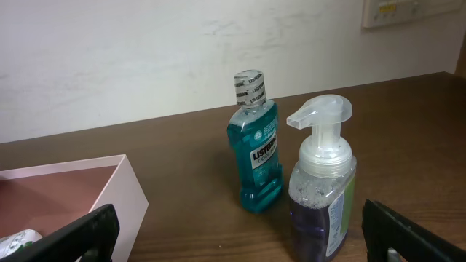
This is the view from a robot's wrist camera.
| side shift to align with the mouthwash bottle located at <251, 129> | right 2 cm |
| the mouthwash bottle located at <251, 129> axial distance ahead of gripper | 16 cm |
